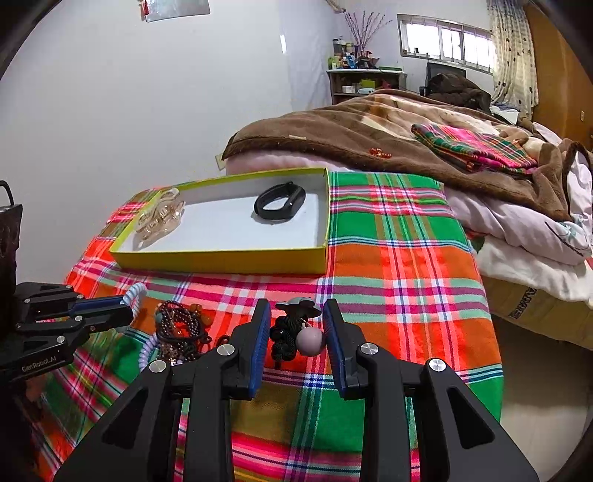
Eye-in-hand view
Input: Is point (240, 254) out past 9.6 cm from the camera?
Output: yes
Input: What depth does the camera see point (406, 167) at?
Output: approximately 37.6 cm
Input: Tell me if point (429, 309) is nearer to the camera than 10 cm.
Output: no
